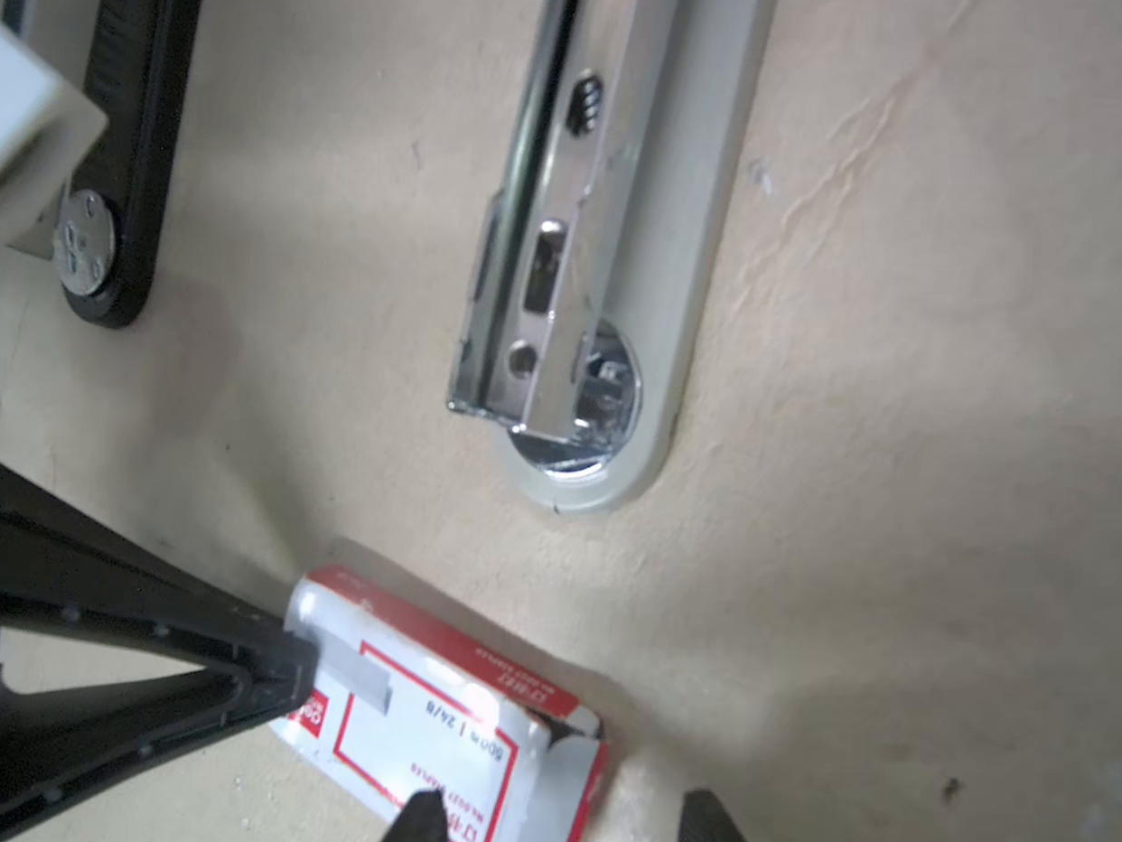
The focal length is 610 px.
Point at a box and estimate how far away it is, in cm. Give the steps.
Position in the image: (424, 710)
Edges: (387, 819), (485, 646)
Apparent size = √((485 - 387)² + (819 - 646)²) = 199 px
Physical size ≈ 4.0 cm
Distance from the camera = focal length · physical size / apparent size = 610 · 4.0 / 199 = 12.3 cm
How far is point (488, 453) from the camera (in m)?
0.13
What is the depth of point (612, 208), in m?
0.10
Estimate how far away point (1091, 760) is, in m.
0.09
